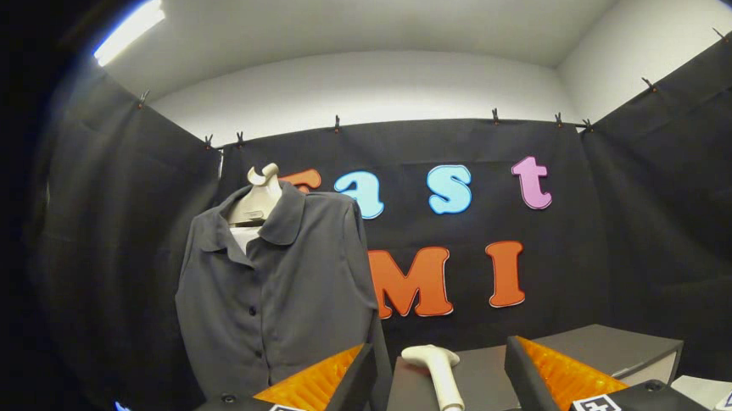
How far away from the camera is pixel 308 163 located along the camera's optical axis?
1.394 m

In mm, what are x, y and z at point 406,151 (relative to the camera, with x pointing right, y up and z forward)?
(190, 308, 1339)

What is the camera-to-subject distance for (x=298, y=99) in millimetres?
2060

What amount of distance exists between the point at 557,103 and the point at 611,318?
205.3 centimetres

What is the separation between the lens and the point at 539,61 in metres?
2.035

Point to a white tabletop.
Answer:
(701, 389)

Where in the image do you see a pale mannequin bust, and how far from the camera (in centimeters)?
(258,200), 57.5 centimeters

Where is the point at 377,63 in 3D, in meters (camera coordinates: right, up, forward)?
(0.006, 1.437, 2.161)

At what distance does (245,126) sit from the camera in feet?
6.614

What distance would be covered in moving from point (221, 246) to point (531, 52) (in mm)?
2938

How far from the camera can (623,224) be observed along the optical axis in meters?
0.874

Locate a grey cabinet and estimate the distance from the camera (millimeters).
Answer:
[481, 391], 310 millimeters

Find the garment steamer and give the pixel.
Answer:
(437,378)

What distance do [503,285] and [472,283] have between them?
14.2 cm

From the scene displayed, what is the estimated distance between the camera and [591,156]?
3.687ft

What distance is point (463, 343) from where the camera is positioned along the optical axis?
0.993 m

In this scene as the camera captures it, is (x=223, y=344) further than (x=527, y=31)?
No

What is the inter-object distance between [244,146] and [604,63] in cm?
267.5

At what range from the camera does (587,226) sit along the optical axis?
3.401 ft

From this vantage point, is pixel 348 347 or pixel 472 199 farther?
pixel 472 199

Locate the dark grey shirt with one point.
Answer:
[269, 297]

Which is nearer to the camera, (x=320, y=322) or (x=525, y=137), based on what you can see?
(x=320, y=322)
